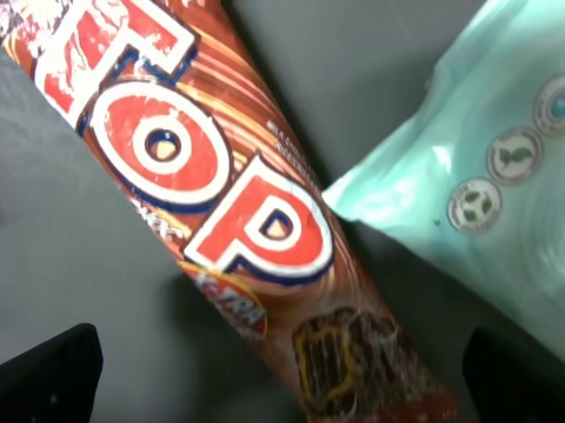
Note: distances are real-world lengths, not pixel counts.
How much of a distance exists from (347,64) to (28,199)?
3.73 inches

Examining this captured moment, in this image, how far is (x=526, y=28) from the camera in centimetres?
9.0

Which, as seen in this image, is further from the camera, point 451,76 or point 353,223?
point 353,223

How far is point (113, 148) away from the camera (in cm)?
8.6

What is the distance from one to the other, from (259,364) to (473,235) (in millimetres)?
78

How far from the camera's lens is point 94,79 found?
0.082 m

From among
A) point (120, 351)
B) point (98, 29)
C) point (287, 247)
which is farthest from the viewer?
point (120, 351)

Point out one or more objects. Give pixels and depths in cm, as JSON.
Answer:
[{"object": "brown snack wrapper", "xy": [195, 200], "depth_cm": 9.2}, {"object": "tissue pack", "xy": [536, 200], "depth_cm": 9.9}]

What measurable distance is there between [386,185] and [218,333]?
71 millimetres

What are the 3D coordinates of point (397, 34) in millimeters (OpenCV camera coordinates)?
(30, -46, 100)

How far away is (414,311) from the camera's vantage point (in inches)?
4.97

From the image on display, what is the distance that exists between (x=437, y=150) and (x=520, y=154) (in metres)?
0.021

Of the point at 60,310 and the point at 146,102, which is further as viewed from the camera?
the point at 60,310

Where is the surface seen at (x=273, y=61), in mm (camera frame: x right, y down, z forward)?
(-2, -39, 99)

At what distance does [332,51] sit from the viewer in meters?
0.100

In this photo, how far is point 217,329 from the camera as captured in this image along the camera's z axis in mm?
122

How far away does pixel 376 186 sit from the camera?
97 millimetres

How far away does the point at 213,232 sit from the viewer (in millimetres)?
95
